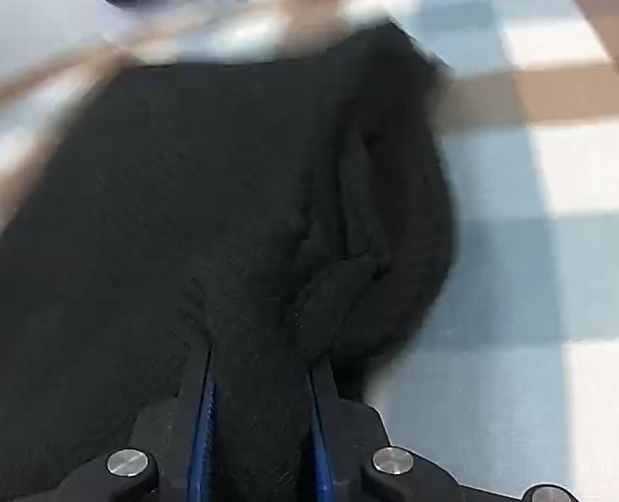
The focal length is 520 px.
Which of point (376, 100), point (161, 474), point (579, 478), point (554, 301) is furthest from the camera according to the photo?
point (376, 100)

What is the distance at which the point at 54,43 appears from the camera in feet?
8.149

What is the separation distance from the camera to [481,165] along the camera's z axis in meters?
0.254

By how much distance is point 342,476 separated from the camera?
8.1 centimetres

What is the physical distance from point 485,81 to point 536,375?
20.2 centimetres

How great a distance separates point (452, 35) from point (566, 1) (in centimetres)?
11.0

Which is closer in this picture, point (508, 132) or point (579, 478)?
point (579, 478)

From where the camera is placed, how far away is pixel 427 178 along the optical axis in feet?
0.739

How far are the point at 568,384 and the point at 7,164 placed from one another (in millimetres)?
523

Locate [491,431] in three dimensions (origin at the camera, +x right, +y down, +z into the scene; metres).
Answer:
(0.063, 0.061, 0.163)

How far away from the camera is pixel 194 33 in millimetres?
538

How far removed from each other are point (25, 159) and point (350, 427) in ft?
1.573

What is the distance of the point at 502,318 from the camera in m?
0.192

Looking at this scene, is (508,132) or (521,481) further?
(508,132)

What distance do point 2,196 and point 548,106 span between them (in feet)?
1.444

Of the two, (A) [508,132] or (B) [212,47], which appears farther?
(B) [212,47]

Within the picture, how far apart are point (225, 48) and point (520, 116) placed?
1.001 feet

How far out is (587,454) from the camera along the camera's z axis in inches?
5.71

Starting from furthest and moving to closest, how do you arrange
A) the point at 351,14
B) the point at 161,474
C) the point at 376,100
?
the point at 351,14 → the point at 376,100 → the point at 161,474

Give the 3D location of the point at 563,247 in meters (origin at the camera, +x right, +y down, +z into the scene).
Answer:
(0.109, -0.001, 0.205)

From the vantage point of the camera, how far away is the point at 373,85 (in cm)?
24.5

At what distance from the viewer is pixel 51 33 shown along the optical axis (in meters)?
2.435

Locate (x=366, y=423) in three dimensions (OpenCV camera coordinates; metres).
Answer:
(0.011, 0.033, 0.095)
